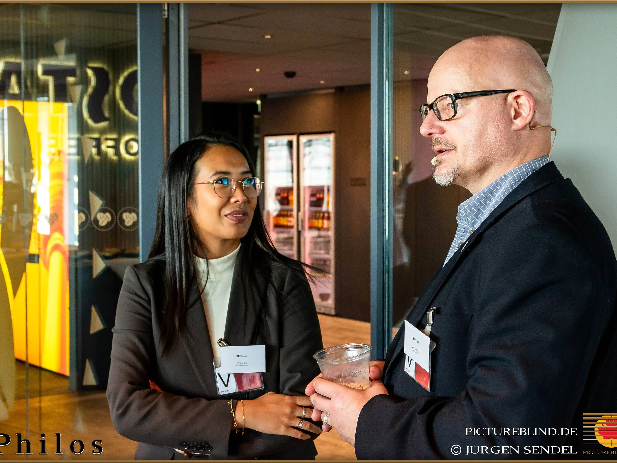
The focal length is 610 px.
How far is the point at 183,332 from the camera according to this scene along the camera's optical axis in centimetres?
170

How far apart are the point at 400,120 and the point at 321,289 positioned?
6608 mm

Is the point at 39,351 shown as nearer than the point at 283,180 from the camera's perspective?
Yes

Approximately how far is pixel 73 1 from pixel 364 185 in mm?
5821

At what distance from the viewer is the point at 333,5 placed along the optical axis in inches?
175

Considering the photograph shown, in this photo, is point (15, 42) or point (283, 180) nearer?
point (15, 42)

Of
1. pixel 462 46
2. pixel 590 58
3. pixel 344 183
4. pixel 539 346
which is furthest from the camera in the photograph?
pixel 344 183

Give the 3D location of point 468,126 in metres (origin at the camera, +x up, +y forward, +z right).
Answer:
(0.22, 1.26, 0.33)

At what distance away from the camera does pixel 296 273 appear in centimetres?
187

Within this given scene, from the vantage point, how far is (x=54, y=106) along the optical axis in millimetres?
3370

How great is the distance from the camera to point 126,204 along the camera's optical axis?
11.5 feet

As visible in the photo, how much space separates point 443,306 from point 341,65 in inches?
237

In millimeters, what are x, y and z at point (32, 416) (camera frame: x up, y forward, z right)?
(-996, 3284, -1486)

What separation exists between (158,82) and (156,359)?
6.32ft

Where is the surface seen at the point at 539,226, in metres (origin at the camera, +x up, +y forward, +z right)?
(0.01, 1.06, 0.40)

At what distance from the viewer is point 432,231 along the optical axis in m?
2.28

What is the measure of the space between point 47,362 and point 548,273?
303cm

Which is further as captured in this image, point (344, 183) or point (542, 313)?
point (344, 183)

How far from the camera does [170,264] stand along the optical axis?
5.91ft

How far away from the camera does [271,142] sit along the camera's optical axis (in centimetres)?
933

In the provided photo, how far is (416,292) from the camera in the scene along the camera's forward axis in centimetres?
235

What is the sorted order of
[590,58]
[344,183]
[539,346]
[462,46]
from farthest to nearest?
[344,183] > [590,58] > [462,46] > [539,346]

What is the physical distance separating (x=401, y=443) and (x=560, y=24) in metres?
1.39
